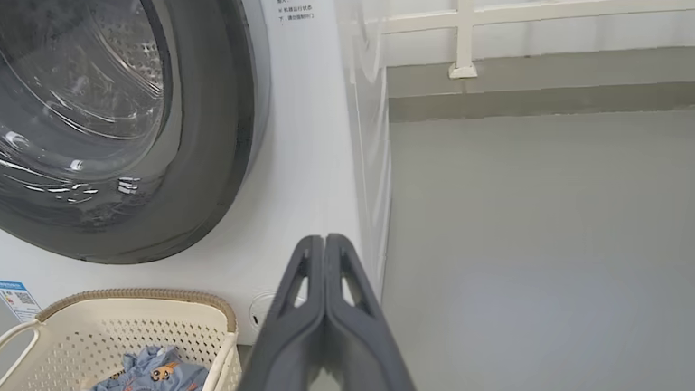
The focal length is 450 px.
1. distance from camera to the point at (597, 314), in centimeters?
64.1 cm
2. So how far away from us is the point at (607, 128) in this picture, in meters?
1.053 m
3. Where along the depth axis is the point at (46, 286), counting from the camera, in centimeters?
61.2 cm
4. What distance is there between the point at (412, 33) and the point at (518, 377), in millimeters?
904 mm
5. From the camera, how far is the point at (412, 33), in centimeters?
120.0 cm
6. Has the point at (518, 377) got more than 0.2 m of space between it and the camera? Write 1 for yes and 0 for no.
1
